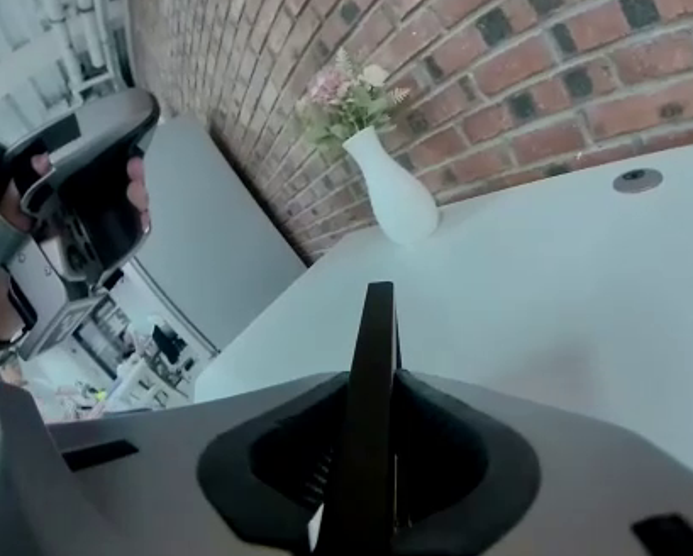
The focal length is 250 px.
### the depth at the surface at (287, 24)? I need it in cm.
39.7 centimeters

### the depth at the surface at (580, 173)? I need it in cm.
24.9 centimeters

### the depth at the surface at (573, 317)? I need it in cm.
15.1 centimeters

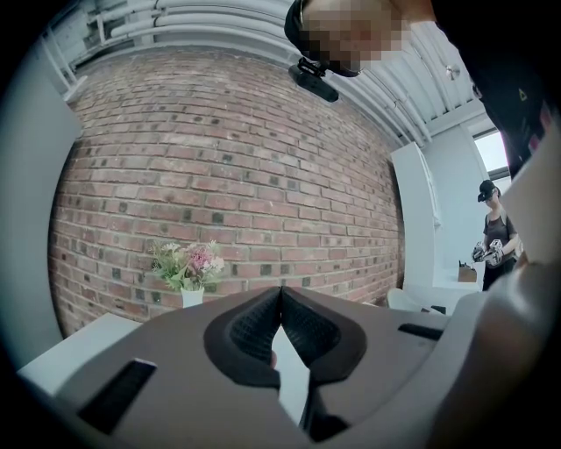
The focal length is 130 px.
### the depth at the surface at (341, 167)? I need it in cm.
73.7 centimeters

### the depth at the surface at (302, 191)? I need it in cm.
59.6 centimeters

### the depth at the surface at (261, 269)? I need it in cm.
47.8 centimeters

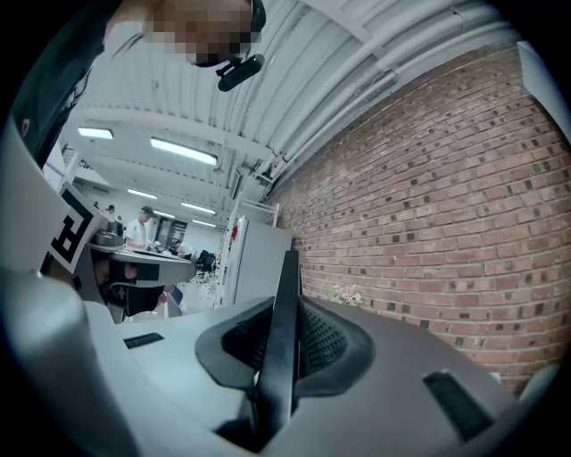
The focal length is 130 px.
### the depth at the surface at (360, 128)? I need it in cm.
101.9 centimeters

### the depth at the surface at (216, 119)? I need it in cm.
162.0 centimeters

### the depth at the surface at (314, 146)? I need it in cm.
164.6 centimeters

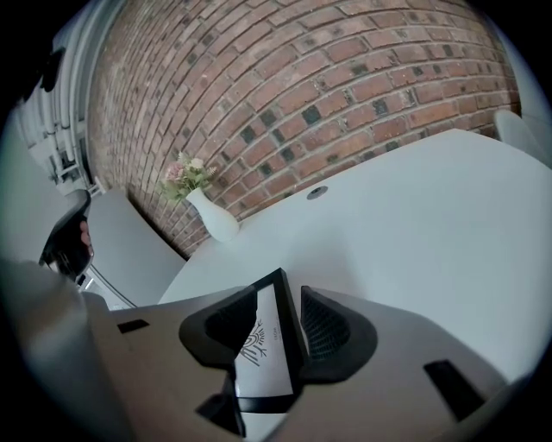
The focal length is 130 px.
### the depth at the surface at (202, 285)? I need it in cm.
32.4 centimeters

### the depth at the surface at (235, 142)? I need it in cm.
37.2 centimeters

### the depth at the surface at (251, 167)? I need it in cm.
41.3 centimeters

